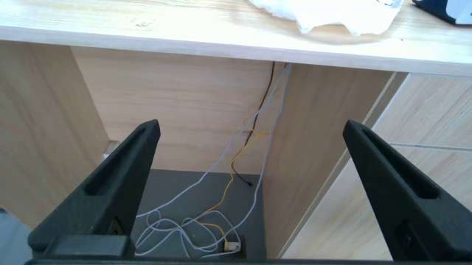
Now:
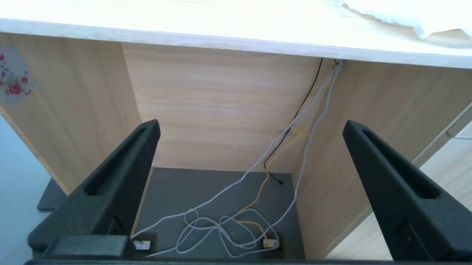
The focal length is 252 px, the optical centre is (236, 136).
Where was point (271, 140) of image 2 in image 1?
[235, 141]
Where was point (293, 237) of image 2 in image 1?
[256, 240]
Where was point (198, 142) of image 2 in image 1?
[162, 142]
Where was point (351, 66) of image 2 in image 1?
[300, 66]
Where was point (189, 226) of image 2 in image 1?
[150, 227]
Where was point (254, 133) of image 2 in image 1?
[217, 134]
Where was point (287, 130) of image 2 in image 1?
[251, 130]
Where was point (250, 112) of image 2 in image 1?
[210, 113]
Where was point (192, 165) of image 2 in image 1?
[160, 165]
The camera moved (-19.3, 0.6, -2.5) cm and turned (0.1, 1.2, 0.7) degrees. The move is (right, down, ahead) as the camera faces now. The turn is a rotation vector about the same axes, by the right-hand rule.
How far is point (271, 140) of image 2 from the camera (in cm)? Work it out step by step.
Same point in image 1: (235, 141)
Lens distortion: small
With the camera's turn undone = (235, 141) rotated by (-0.1, -1.2, -0.7) degrees = (230, 141)
Parallax in x = 230 - 271 = -41 px
Pixels from centre = 230 - 236 = -6 px
Depth = (focal length * move right - pixels from centre * move ahead) / parallax = (252 * (-19.3) - (-6) * (-2.5)) / (-41) = (-4863.6 - 15) / (-41) = -4878.6 / (-41) = 119.0 cm
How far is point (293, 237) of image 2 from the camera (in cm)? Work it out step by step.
Same point in image 1: (256, 240)
Lens distortion: small
With the camera's turn undone = (256, 240) rotated by (-0.1, -1.2, -0.7) degrees = (252, 240)
Parallax in x = 252 - 293 = -41 px
Pixels from centre = 252 - 236 = 16 px
Depth = (focal length * move right - pixels from centre * move ahead) / parallax = (252 * (-19.3) - 16 * (-2.5)) / (-41) = (-4863.6 - (-40)) / (-41) = -4823.6 / (-41) = 117.6 cm
